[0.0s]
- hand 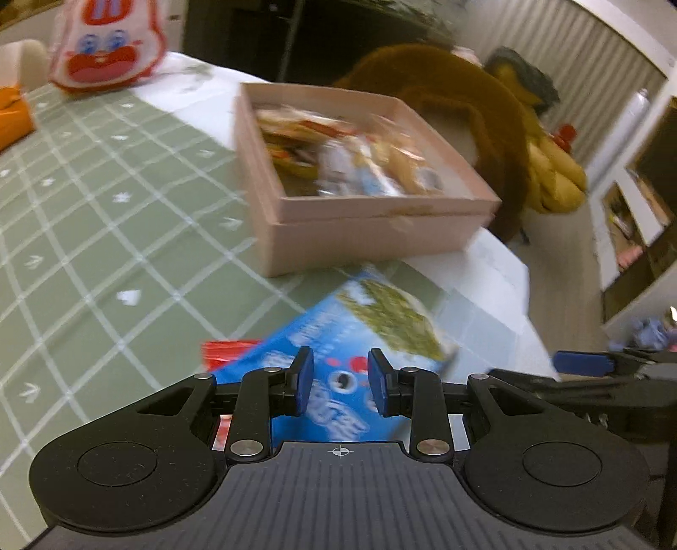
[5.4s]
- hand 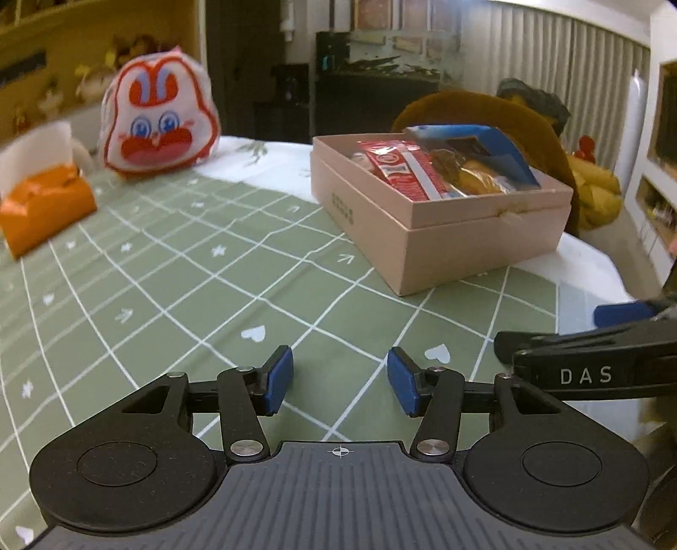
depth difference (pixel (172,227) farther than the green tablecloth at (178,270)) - 60 mm
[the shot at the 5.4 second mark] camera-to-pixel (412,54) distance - 1709 mm
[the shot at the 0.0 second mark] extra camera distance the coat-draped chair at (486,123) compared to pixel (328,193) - 278 mm
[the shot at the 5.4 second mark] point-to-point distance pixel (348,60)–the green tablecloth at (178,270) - 2348 mm
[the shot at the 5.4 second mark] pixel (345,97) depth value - 1976 mm
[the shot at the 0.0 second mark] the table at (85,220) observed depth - 197 mm
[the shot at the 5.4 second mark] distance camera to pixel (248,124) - 2226 mm
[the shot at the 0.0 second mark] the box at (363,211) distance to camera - 199 mm
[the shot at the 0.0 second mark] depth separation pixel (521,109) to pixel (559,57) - 2039 mm
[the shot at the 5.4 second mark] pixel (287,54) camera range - 2001 mm
